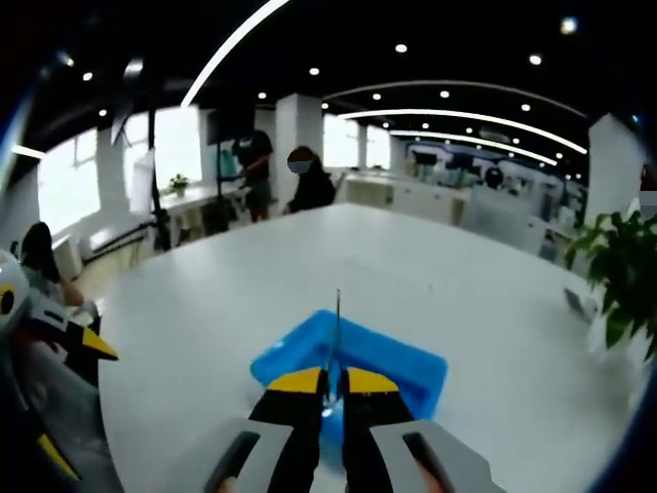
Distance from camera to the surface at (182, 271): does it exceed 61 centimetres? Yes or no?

No.

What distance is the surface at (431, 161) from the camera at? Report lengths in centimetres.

437.5 centimetres.

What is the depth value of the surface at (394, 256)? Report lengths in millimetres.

549 millimetres.

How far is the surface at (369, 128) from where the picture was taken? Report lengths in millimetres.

5115 millimetres.

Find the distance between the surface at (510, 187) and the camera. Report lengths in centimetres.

349.0 centimetres.

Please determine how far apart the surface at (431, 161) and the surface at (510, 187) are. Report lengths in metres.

2.039 metres.

